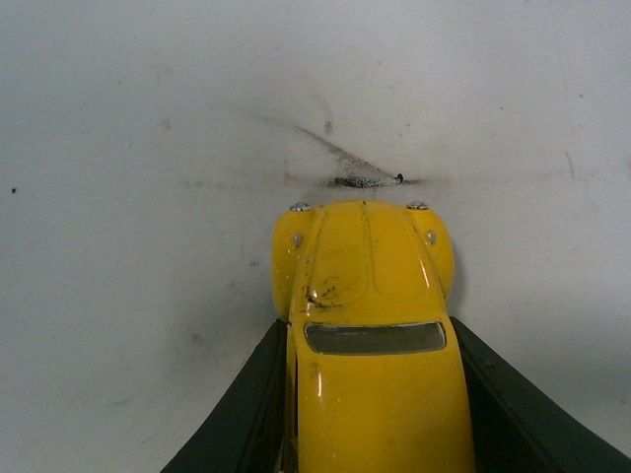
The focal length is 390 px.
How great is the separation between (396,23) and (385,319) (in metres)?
0.114

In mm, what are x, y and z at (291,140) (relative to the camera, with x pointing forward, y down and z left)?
(126, -32, 8)

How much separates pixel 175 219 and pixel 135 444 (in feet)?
0.201

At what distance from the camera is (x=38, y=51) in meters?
0.129

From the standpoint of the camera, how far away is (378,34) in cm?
14.1

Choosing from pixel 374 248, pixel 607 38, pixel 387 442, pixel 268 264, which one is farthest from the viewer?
pixel 607 38

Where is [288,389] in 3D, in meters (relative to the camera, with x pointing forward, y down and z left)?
(0.082, 0.031, 0.006)

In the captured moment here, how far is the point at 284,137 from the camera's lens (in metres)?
0.126

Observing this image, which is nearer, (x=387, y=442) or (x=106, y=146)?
(x=387, y=442)

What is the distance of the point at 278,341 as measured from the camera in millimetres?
88

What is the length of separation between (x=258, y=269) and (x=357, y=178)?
42 millimetres

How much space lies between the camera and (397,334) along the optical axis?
0.082 meters

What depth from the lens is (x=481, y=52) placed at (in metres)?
0.142

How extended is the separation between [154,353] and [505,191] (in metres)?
0.118

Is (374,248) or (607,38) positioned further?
(607,38)

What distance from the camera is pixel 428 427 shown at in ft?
0.238

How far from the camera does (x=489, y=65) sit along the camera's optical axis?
0.462 ft

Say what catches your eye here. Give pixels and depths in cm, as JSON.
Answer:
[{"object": "toy", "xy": [367, 336], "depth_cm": 8.1}]
